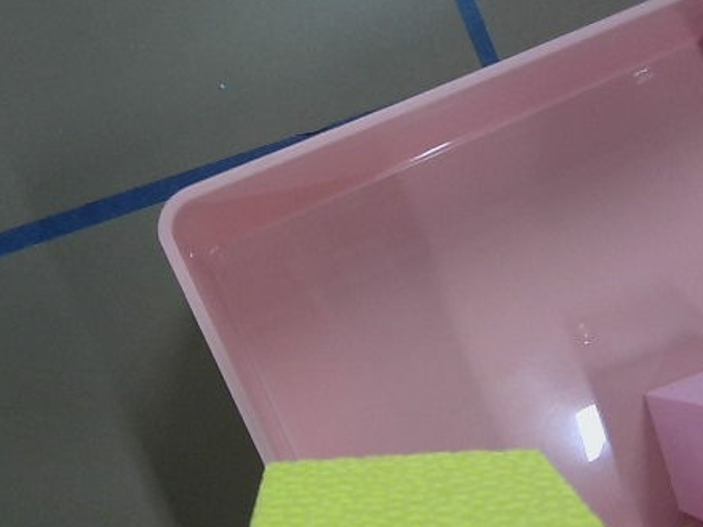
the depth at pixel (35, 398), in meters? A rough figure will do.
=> 0.32 m.
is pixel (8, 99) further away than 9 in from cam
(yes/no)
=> Yes.
